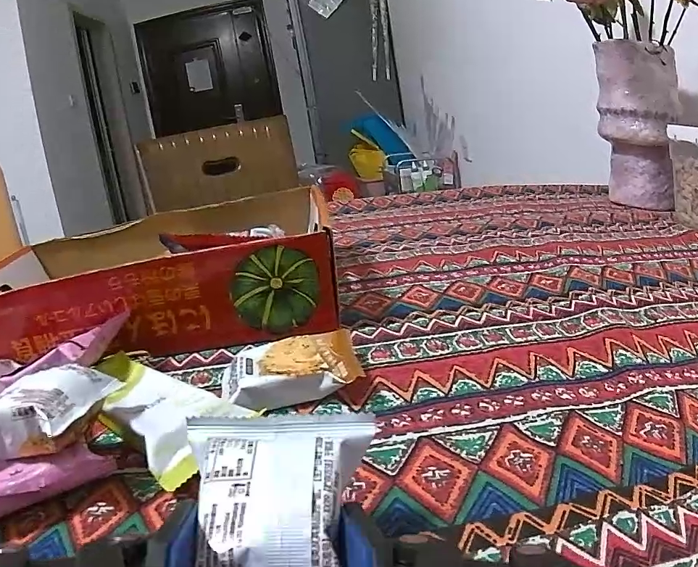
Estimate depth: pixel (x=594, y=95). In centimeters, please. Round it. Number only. 102
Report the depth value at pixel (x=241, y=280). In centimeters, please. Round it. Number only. 34
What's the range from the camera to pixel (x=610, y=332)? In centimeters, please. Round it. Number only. 31
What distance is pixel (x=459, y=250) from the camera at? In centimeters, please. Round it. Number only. 52
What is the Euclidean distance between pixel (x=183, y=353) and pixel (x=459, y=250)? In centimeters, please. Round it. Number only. 29
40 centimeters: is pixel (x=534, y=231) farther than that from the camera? Yes.
